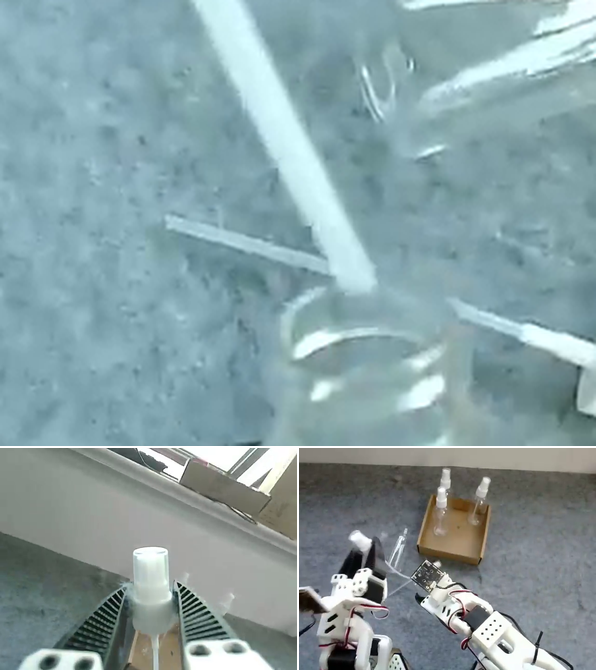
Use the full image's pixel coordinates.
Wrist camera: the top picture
Prompt: Estimate depth: pixel column 488, row 229. Use millimetres.
Response: 212 mm from the camera.

Prompt: What's the distance from my viewpoint to pixel column 325, row 63 in millimetres?
Response: I'd say 231 mm.

Prompt: Is pixel column 510, row 316 or is pixel column 17, row 8 the farther one from the camera?
Response: Pixel column 17, row 8, by depth.

Prompt: distance from camera to pixel column 6, row 44 in millimetres?
Response: 233 mm, roughly.

Prompt: i need the depth for pixel column 214, row 94
Use millimetres.
Response: 227 mm from the camera.

Prompt: Camera distance of pixel column 198, row 212 in millimetres?
Response: Its depth is about 214 mm.

Prompt: How far is pixel column 488, row 229 located from pixel column 17, row 8 in millimetres?
Response: 122 mm or so.

